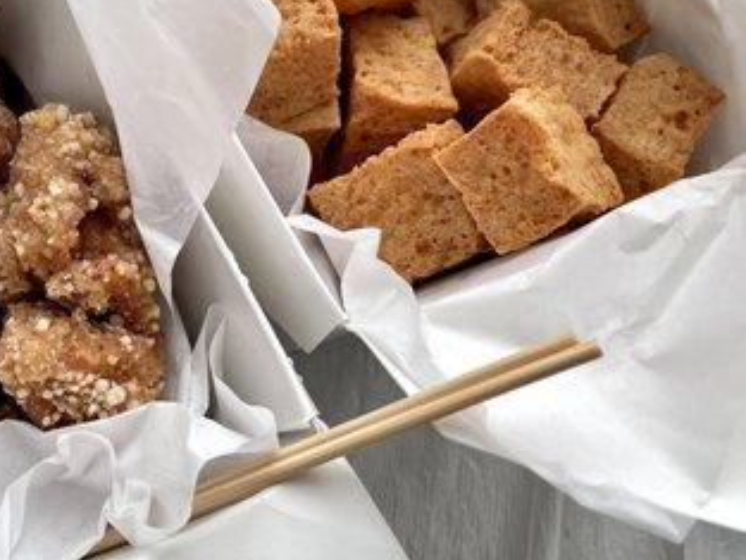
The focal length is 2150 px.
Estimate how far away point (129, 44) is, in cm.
43.2
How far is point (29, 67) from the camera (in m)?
0.472
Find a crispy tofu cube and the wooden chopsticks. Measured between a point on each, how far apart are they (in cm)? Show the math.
Crispy tofu cube: at (296, 34), depth ≈ 45.8 cm
Wooden chopsticks: at (384, 425), depth ≈ 40.9 cm
Difference across the image ≈ 7.8 cm
Depth difference = 45.8 - 40.9 = 4.9 cm
Straight-line distance = √(difference across the image² + depth difference²) = √(7.8² + 4.9²) = 9.2 cm
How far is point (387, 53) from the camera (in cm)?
48.1
